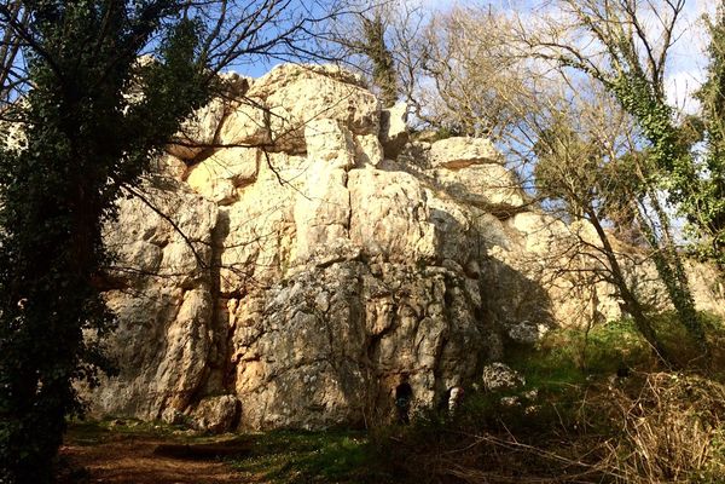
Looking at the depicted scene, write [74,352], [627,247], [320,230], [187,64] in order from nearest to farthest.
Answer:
[74,352] < [187,64] < [320,230] < [627,247]

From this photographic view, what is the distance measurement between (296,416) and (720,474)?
35.7ft

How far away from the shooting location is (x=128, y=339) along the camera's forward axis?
15508 millimetres

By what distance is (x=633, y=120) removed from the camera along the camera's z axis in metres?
14.9

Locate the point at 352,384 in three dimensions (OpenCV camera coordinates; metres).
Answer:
(-0.28, 3.86, 14.40)

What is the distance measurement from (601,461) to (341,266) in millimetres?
12045

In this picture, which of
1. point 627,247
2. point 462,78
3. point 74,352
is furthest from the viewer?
point 462,78

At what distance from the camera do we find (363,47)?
7516mm

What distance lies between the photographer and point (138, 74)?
9.12 meters

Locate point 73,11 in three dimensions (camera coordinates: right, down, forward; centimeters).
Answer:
(-465, -370, 852)

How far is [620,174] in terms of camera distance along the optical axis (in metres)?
15.1

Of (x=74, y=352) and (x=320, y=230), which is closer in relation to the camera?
(x=74, y=352)

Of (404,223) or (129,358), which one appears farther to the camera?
(404,223)

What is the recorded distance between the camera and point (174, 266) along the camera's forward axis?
56.5 feet

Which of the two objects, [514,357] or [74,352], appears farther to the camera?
[514,357]

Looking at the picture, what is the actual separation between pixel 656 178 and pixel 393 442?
1050 cm

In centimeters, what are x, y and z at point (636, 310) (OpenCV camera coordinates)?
(639, 159, 1236)

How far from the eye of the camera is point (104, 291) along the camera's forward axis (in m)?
16.2

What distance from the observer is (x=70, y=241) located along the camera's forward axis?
727cm

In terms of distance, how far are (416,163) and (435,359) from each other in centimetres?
1285

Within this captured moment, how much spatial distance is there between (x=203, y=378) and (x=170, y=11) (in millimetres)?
10986

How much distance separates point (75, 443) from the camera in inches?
447

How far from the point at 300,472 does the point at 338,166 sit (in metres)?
12.8
